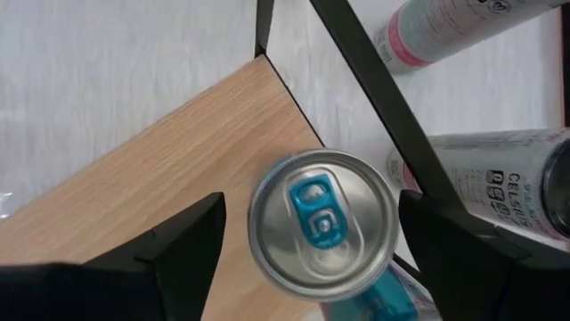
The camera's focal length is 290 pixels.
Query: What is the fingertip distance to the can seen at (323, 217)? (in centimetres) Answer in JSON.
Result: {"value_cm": 0.9}
